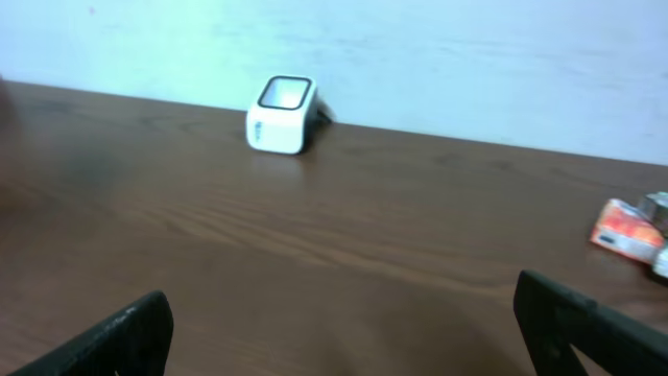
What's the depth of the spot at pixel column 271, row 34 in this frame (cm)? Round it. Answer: 58
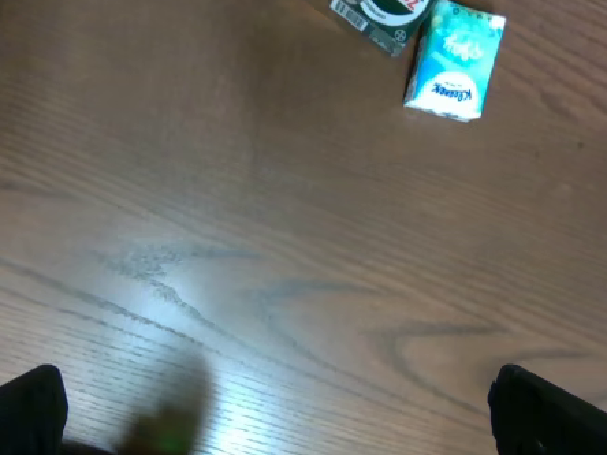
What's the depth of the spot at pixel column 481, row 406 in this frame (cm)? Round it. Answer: 39
